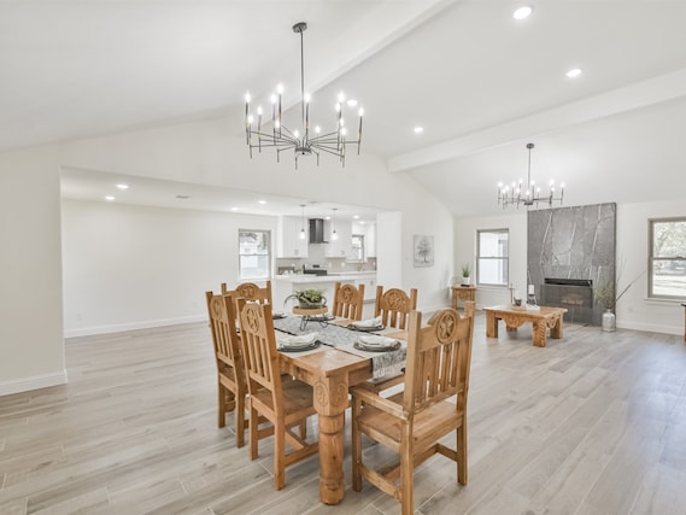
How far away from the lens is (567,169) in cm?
591

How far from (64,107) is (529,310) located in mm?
6178

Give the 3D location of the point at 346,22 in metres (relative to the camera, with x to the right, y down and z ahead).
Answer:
(0.03, -1.94, 2.91)

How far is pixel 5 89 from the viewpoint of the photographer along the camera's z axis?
2214mm

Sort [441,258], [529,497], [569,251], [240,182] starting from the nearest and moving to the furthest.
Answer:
[529,497]
[240,182]
[569,251]
[441,258]

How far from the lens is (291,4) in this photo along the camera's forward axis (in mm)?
2334

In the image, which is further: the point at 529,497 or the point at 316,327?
the point at 316,327

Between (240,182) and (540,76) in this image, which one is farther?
(240,182)

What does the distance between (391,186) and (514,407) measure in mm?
4882

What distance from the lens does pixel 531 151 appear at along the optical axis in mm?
5721

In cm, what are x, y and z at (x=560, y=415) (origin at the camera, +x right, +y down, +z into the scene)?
(187, 136, 296)

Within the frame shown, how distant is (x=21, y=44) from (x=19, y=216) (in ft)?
8.56

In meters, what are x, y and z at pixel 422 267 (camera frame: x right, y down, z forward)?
(1.80, 0.22, 7.85)

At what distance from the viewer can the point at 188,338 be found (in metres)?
5.87

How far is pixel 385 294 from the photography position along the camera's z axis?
3.31 m

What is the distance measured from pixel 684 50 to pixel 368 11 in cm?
308

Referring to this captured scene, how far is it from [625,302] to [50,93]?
8.39 meters

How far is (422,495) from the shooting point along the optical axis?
6.66 feet

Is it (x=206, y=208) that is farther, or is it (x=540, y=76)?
(x=206, y=208)

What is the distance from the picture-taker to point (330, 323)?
3.12 metres

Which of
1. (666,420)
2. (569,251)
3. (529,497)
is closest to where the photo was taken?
(529,497)

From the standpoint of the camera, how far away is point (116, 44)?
2.09 m

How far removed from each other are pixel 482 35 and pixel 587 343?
4.73m
